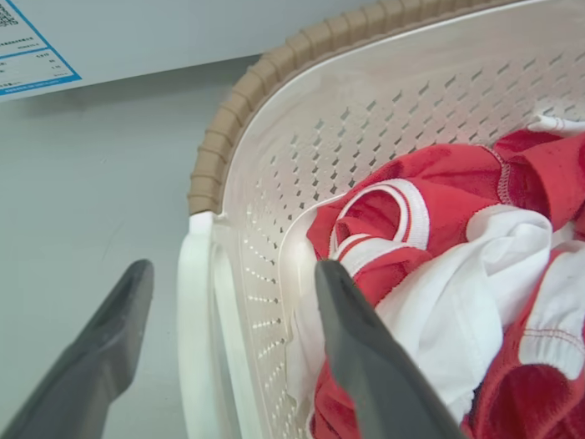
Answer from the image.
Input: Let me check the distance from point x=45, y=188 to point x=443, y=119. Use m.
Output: 0.246
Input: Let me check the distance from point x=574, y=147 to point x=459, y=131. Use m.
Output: 0.061
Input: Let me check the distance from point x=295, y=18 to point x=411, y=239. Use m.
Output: 0.142
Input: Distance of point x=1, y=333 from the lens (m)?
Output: 0.237
